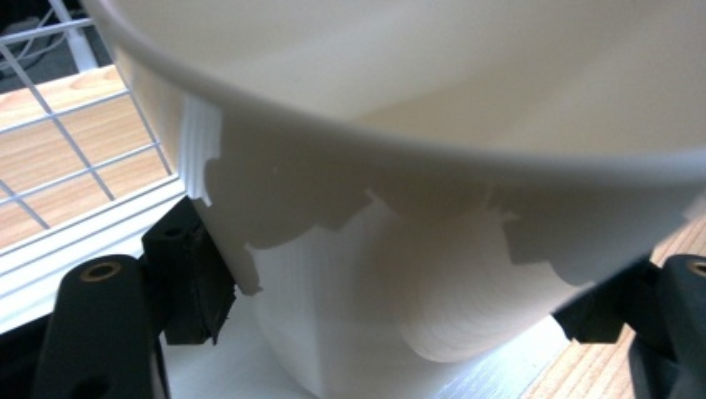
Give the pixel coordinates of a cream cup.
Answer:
[433,250]

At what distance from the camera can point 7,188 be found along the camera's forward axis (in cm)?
13.1

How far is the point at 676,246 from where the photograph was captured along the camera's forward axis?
173 millimetres

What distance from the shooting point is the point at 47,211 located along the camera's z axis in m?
0.166

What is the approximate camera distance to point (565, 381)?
5.20 inches

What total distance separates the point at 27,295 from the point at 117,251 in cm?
3.1

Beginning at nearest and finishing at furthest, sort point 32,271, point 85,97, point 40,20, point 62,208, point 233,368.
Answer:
point 233,368
point 32,271
point 62,208
point 85,97
point 40,20

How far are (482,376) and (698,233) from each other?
15.5 centimetres

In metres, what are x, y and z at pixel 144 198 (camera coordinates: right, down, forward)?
(-0.092, -0.001, 0.158)

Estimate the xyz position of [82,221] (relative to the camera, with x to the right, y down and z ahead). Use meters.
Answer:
(-0.114, 0.009, 0.150)

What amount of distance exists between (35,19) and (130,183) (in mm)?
1929

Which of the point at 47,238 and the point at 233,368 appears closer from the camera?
the point at 233,368

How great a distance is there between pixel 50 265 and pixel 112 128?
0.098 metres

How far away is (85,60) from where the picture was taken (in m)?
1.402

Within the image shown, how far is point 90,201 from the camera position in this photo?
0.561 feet

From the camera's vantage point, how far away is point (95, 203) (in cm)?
17.0

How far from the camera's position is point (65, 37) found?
143.4 cm

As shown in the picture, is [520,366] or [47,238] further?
[47,238]
